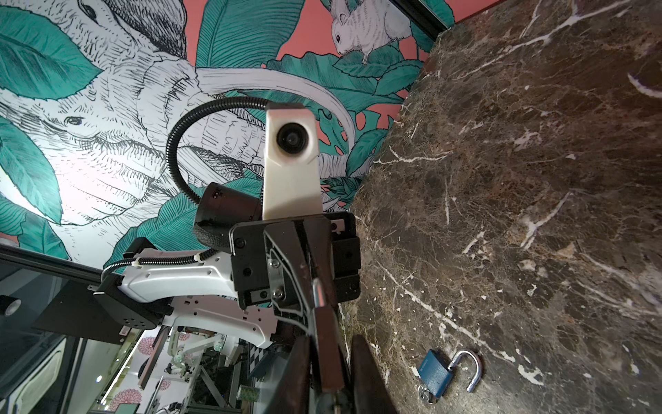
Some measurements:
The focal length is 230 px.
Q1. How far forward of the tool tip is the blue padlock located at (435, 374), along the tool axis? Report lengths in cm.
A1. 11.2 centimetres

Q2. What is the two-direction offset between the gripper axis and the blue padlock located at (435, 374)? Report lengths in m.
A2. right by 0.136 metres and down by 0.209 metres

